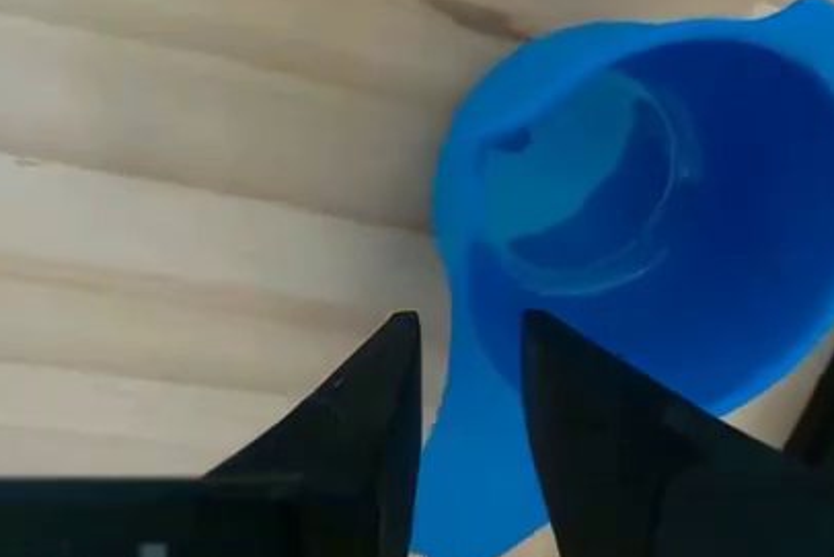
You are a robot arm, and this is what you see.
I need to move sideways to line up with the blue measuring cup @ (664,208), and the move is 5 cm to the right.
The forward offset of the blue measuring cup from the gripper's fingertips along the gripper's pointing direction is 6 cm.
